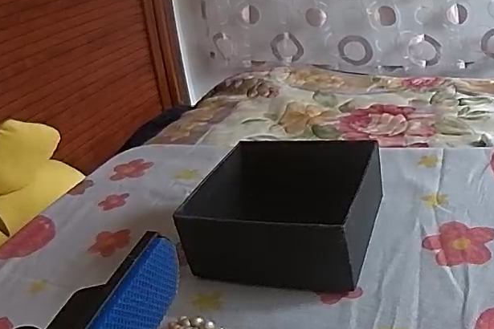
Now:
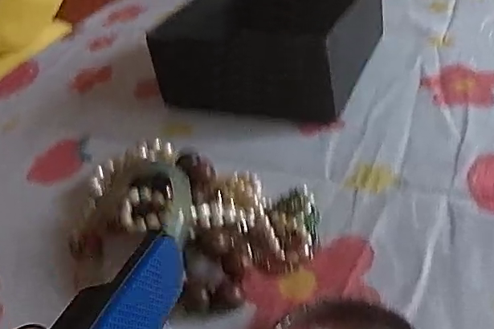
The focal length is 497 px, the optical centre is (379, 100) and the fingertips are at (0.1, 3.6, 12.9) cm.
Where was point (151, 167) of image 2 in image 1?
out of view
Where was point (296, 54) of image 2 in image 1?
[316, 236]
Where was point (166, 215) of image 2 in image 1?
out of view
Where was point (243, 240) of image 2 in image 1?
out of view
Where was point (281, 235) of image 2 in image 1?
out of view
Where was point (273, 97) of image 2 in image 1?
[295, 271]
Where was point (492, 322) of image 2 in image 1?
out of view
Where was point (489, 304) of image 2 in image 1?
out of view
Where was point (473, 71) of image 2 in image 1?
[467, 227]
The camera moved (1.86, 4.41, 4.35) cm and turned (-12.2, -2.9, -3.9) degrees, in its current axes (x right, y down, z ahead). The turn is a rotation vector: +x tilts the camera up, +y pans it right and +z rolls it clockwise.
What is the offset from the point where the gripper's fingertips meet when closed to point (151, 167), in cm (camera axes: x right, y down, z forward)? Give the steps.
Match in image 1: out of view, so can't triangulate
Depth by eye: about 21.5 cm
Right of the camera: about -10.7 cm
Down from the camera: about 3.2 cm
From the fingertips = (right, down, depth) - fingertips = (-10.7, 3.2, 21.5) - (0.1, 3.6, 12.9) = (-10.8, -0.4, 8.6) cm
Between the fingers? no
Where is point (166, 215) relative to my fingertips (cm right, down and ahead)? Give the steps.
Match in image 1: out of view, so can't triangulate
Depth by eye: about 18.9 cm
Right of the camera: about -8.8 cm
Down from the camera: about 4.8 cm
From the fingertips = (right, down, depth) - fingertips = (-8.8, 4.8, 18.9) - (0.1, 3.6, 12.9) = (-8.9, 1.2, 6.0) cm
Between the fingers? no
